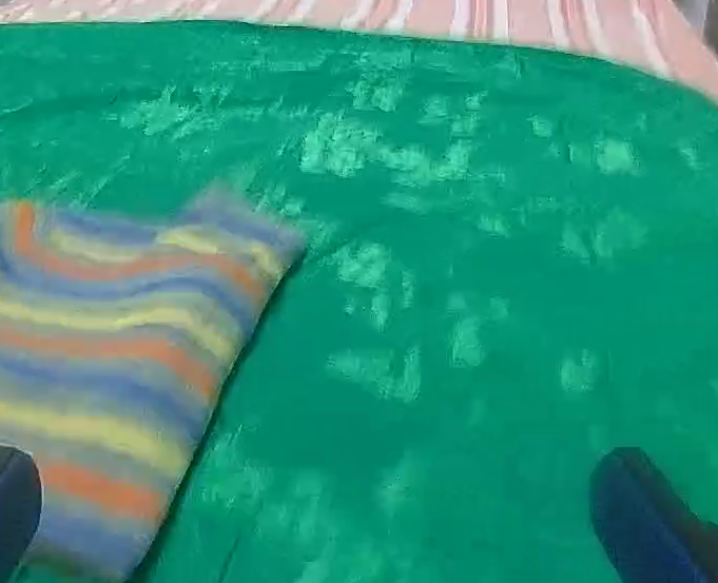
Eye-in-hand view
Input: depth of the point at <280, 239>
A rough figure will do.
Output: 410 mm.
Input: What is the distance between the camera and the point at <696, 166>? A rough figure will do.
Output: 586 mm.
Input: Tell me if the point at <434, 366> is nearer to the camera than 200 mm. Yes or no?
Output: no
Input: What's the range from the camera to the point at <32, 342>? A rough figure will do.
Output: It's roughly 316 mm from the lens.
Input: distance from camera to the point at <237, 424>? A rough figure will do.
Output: The depth is 296 mm.
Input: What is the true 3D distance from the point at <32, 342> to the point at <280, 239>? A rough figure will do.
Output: About 168 mm, straight-line.
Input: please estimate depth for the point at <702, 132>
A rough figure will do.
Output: Approximately 677 mm.
